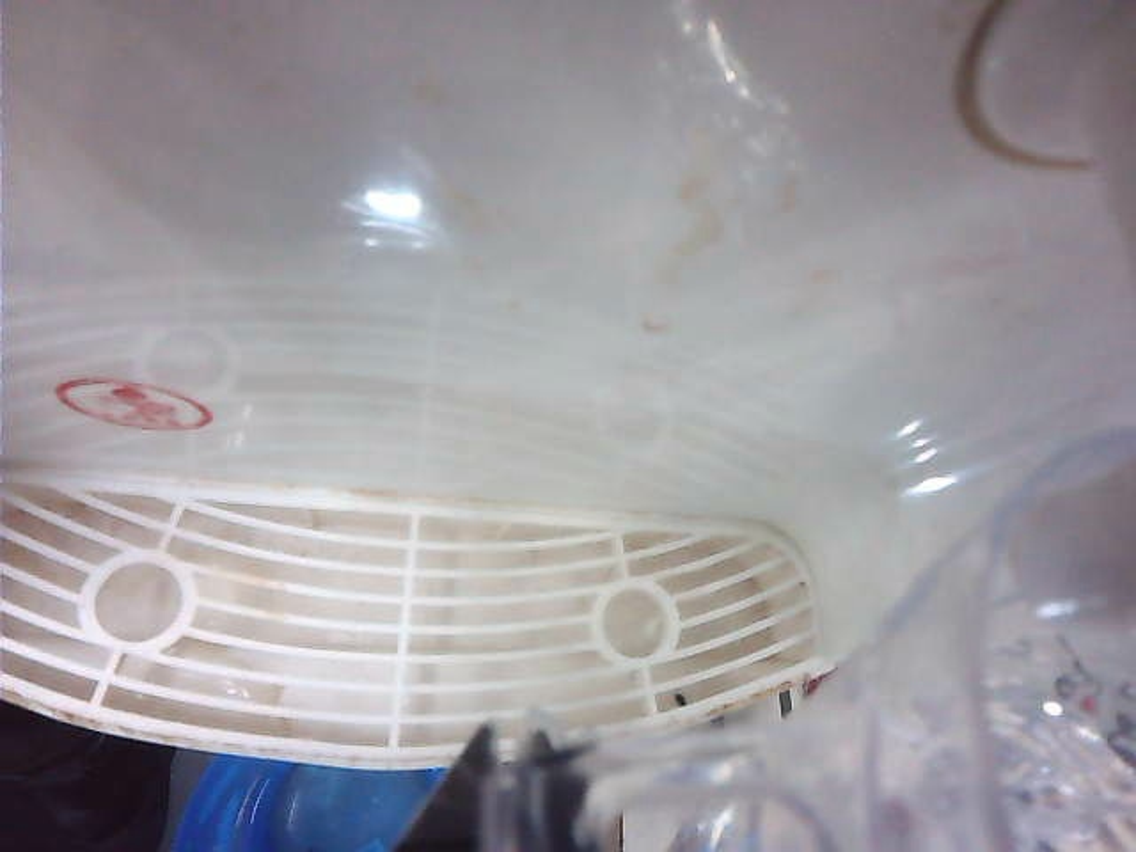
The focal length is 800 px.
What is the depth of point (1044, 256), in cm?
9.8
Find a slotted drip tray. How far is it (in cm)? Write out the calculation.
Location: (409, 622)
Opposite edges: (394, 765), (412, 501)
Size in pixels = √((412 - 394)² + (765 - 501)²) = 265 px
Real size ≈ 6.4 cm
Depth = focal length · real size / size in pixels = 800 · 6.4 / 265 = 19.3 cm
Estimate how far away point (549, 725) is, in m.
0.204
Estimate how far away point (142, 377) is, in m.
0.141
